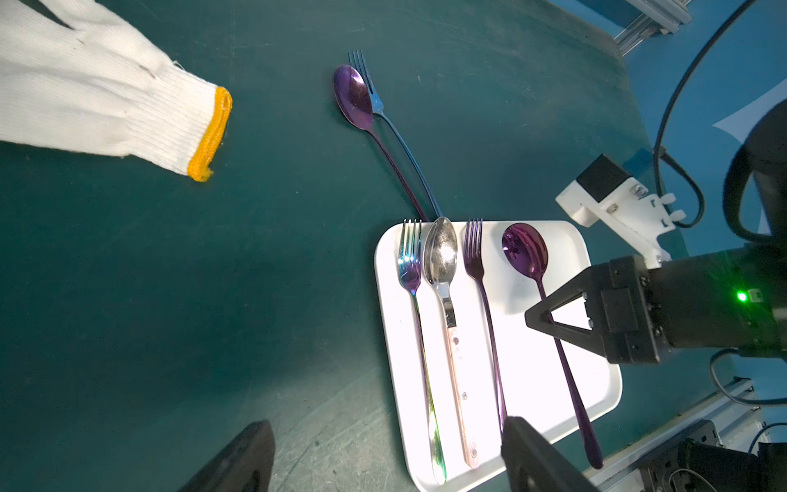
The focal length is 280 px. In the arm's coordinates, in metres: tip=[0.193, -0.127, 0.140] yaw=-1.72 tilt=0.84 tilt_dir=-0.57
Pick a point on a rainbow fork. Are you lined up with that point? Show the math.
Rainbow fork: pixel (416, 306)
Going straight down, the gripper lands at: (318, 373)
Gap right in the picture ≈ 0.082 m
Gap up in the picture ≈ 0.049 m
Picture right, in the arm's axes = (cos(yaw), sin(yaw)) = (cos(-1.72), sin(-1.72)) = (-0.149, -0.989)
Picture up, in the arm's axes = (-sin(yaw), cos(yaw)) = (0.989, -0.149)
Move = gap right × picture right + gap up × picture up = 0.082 × (-0.149, -0.989) + 0.049 × (0.989, -0.149) = (0.036, -0.088) m
New position = tip + move = (0.193, -0.127) + (0.036, -0.088) = (0.229, -0.215) m
Length of the move = √(0.036² + (-0.088)²) = 0.095 m
Lined up (within 0.02 m)? 0.095 ≥ 0.02, so no
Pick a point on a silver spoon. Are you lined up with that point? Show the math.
Silver spoon: pixel (443, 259)
Going straight down, the gripper lands at: (318, 373)
Gap right in the picture ≈ 0.104 m
Gap up in the picture ≈ 0.088 m
Picture right, in the arm's axes = (cos(yaw), sin(yaw)) = (cos(-1.72), sin(-1.72)) = (-0.149, -0.989)
Picture up, in the arm's axes = (-sin(yaw), cos(yaw)) = (0.989, -0.149)
Move = gap right × picture right + gap up × picture up = 0.104 × (-0.149, -0.989) + 0.088 × (0.989, -0.149) = (0.072, -0.116) m
New position = tip + move = (0.193, -0.127) + (0.072, -0.116) = (0.265, -0.243) m
Length of the move = √(0.072² + (-0.116)²) = 0.137 m
Lined up (within 0.02 m)? 0.137 ≥ 0.02, so no
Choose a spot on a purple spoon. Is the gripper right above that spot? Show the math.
Purple spoon: pixel (525, 252)
Going straight down, the gripper lands at: (318, 373)
Gap right in the picture ≈ 0.203 m
Gap up in the picture ≈ 0.105 m
Picture right, in the arm's axes = (cos(yaw), sin(yaw)) = (cos(-1.72), sin(-1.72)) = (-0.149, -0.989)
Picture up, in the arm's axes = (-sin(yaw), cos(yaw)) = (0.989, -0.149)
Move = gap right × picture right + gap up × picture up = 0.203 × (-0.149, -0.989) + 0.105 × (0.989, -0.149) = (0.074, -0.216) m
New position = tip + move = (0.193, -0.127) + (0.074, -0.216) = (0.267, -0.343) m
Length of the move = √(0.074² + (-0.216)²) = 0.228 m
Lined up (within 0.02 m)? 0.228 ≥ 0.02, so no
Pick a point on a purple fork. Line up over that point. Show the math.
Purple fork: pixel (481, 272)
Going straight down, the gripper lands at: (318, 373)
Gap right in the picture ≈ 0.161 m
Gap up in the picture ≈ 0.086 m
Picture right, in the arm's axes = (cos(yaw), sin(yaw)) = (cos(-1.72), sin(-1.72)) = (-0.149, -0.989)
Picture up, in the arm's axes = (-sin(yaw), cos(yaw)) = (0.989, -0.149)
Move = gap right × picture right + gap up × picture up = 0.161 × (-0.149, -0.989) + 0.086 × (0.989, -0.149) = (0.061, -0.172) m
New position = tip + move = (0.193, -0.127) + (0.061, -0.172) = (0.254, -0.299) m
Length of the move = √(0.061² + (-0.172)²) = 0.182 m
Lined up already (within 0.02 m)? 0.182 ≥ 0.02, so no
